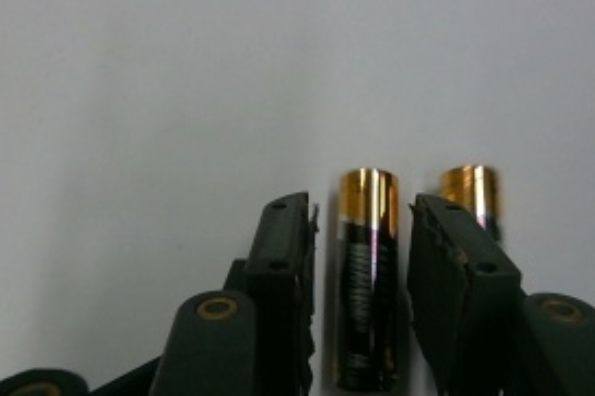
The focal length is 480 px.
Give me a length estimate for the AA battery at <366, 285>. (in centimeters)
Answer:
4.4 cm
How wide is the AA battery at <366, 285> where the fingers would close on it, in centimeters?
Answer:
1.1 cm
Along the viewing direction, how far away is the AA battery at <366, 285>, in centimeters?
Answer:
9.3 cm
